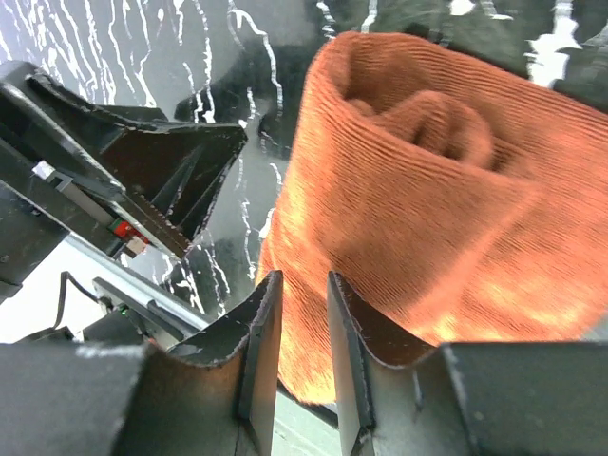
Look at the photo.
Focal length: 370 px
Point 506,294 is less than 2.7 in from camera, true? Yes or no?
No.
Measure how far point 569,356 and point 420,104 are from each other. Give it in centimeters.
12.6 cm.
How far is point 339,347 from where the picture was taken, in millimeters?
106 mm.
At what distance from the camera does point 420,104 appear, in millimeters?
142 mm.
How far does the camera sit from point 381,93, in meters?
0.155 m.
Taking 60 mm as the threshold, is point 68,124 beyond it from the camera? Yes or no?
Yes.
